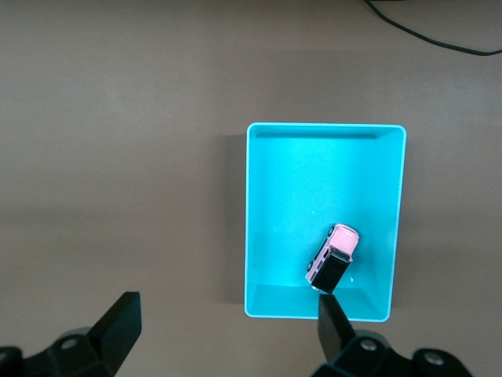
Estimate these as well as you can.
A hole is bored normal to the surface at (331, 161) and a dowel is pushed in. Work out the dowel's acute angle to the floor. 90 deg
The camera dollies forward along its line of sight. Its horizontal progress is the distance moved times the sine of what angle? 9 deg
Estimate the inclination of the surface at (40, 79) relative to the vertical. 90 deg
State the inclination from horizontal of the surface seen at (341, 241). 14 deg
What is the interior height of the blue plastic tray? 9 cm
